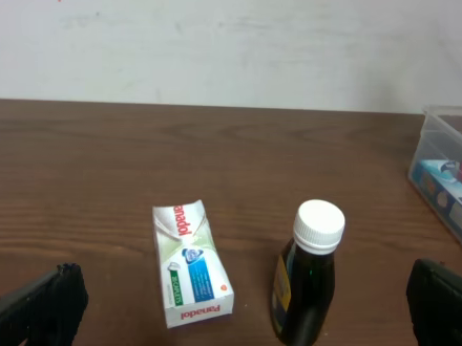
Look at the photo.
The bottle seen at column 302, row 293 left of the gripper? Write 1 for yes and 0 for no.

0

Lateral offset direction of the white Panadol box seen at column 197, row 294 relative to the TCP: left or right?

Left, as far as I can tell.

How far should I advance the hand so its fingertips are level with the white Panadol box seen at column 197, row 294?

The white Panadol box seen at column 197, row 294: 10.8 cm.

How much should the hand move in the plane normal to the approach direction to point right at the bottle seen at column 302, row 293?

To center the bottle seen at column 302, row 293 on the tool axis, the gripper moves 4.2 cm to the right and 10.4 cm down.

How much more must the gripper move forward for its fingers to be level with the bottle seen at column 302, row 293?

It's 8.9 cm.

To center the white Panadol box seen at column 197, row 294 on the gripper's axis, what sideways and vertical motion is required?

Move 2.9 cm to the left and 12.6 cm down.

